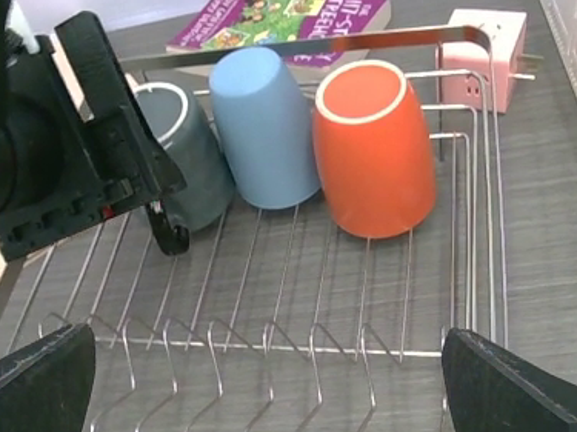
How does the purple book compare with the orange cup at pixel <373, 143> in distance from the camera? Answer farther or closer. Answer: farther
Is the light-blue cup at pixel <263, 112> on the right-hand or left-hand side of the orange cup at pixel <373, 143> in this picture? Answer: left
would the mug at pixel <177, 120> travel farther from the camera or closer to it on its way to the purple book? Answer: farther
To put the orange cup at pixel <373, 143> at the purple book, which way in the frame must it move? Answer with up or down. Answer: up
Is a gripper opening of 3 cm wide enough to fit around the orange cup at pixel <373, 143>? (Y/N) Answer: N
